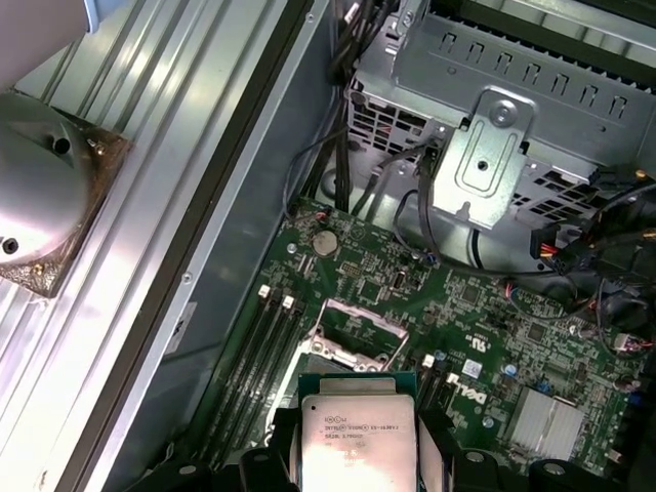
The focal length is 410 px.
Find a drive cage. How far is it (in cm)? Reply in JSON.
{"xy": [492, 92], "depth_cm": 25.6}
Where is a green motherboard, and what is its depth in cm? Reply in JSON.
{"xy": [482, 319], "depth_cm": 32.0}
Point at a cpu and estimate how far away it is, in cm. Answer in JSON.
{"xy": [354, 442], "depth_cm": 14.4}
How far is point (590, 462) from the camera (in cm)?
30.4
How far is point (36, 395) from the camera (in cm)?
35.1
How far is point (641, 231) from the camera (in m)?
0.24
